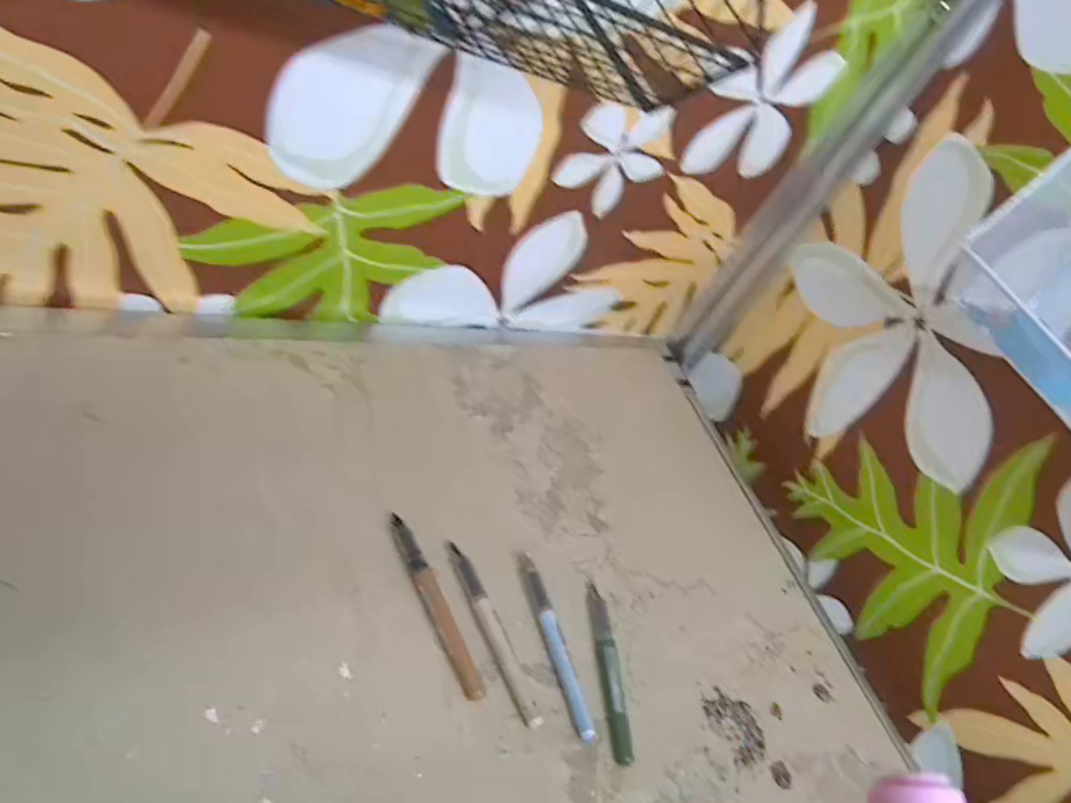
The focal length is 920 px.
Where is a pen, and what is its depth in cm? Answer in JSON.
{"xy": [535, 590], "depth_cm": 60.0}
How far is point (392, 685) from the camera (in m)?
0.503
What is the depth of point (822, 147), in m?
0.786
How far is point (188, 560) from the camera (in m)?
0.478
